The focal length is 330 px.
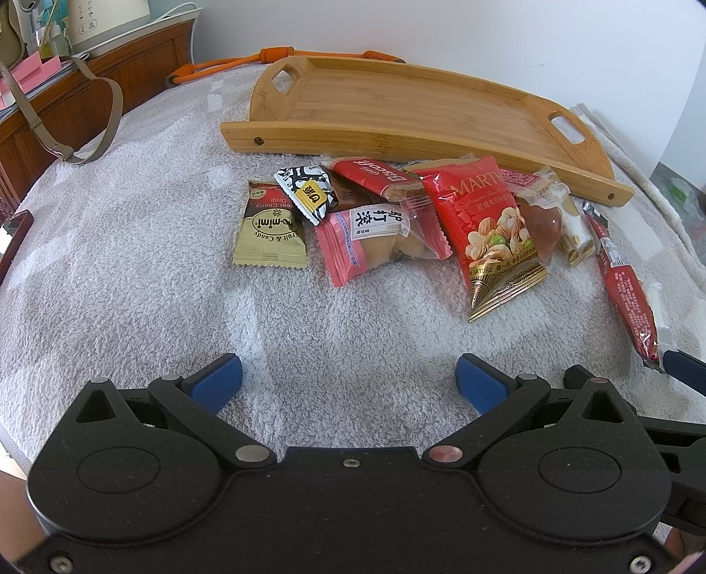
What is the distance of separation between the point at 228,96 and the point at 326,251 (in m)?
0.296

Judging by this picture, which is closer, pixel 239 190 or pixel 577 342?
pixel 577 342

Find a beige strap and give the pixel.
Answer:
(66, 150)

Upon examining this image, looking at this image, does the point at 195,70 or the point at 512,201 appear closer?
the point at 512,201

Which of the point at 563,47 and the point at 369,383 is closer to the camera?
the point at 369,383

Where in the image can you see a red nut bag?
[490,230]

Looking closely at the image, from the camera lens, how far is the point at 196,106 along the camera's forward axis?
1.087 ft

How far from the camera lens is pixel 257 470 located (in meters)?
0.055

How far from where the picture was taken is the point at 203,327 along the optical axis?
16.0cm

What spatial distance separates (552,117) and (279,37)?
0.537m

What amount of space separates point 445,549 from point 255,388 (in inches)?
4.88

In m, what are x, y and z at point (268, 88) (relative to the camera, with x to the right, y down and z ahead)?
(-0.077, -0.175, 0.259)

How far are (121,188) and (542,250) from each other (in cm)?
33.2

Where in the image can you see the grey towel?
[133, 265]

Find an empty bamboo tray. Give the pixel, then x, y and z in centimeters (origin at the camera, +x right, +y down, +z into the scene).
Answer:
(397, 111), at (4.5, -16.8, 29.7)

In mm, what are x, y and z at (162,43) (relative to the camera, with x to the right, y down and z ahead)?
(-358, -445, 423)

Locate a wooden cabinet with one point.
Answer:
[88,88]

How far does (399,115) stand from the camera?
29.0 cm

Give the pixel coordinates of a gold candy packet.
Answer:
(272,230)

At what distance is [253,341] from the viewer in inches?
6.17

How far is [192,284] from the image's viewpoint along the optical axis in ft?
0.567

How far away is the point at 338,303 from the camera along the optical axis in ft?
0.558

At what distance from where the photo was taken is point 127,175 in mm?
239
